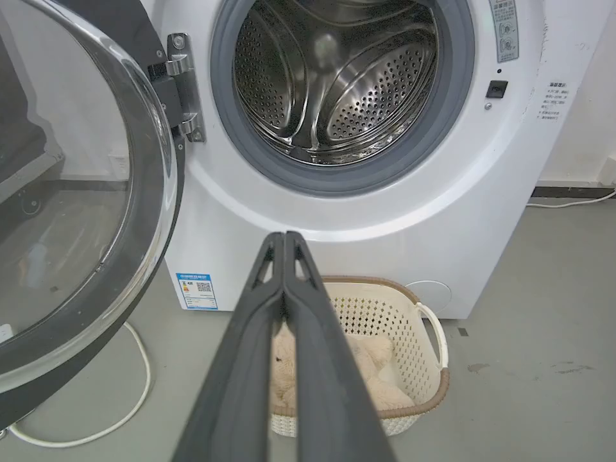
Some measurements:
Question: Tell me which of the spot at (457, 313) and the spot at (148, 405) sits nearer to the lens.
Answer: spot at (148, 405)

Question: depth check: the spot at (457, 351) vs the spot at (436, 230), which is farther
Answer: spot at (457, 351)

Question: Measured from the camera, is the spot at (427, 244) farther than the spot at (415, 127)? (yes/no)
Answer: yes

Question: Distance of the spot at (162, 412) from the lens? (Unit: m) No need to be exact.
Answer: 0.53

